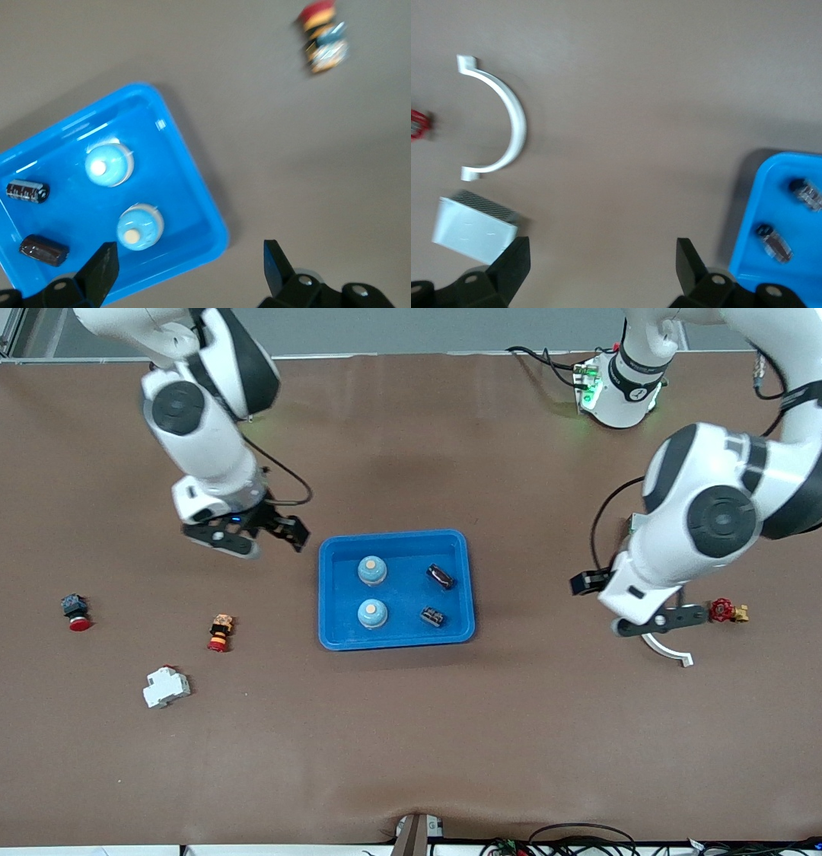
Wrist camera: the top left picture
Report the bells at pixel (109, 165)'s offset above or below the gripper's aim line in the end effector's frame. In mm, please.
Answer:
Up: 27 millimetres
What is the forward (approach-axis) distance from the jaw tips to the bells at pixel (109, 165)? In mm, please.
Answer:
Approximately 170 millimetres
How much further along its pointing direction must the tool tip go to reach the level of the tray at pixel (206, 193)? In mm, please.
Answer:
Approximately 165 millimetres
